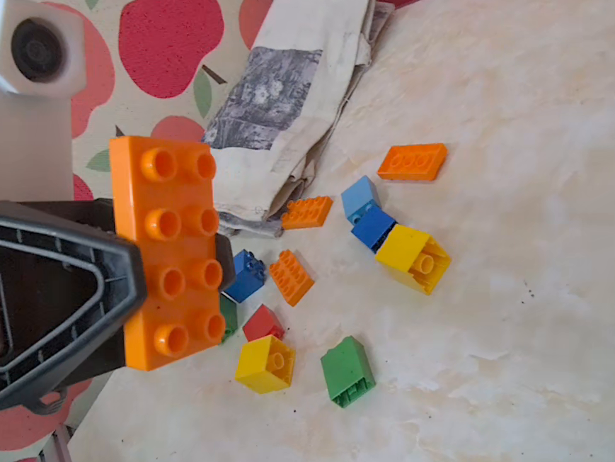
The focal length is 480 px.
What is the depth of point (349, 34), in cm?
61.5
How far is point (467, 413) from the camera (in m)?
0.287
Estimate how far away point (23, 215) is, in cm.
13.0
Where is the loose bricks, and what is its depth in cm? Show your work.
Location: (266, 363)
Endpoints: (259, 393), (273, 336)
Size in the image = √((273 − 259)² + (393 − 336)²) = 59 px
Actual size ≈ 4.9 cm
Distance from the camera = focal length × actual size / size in the image = 480 × 4.9 / 59 = 39.9 cm
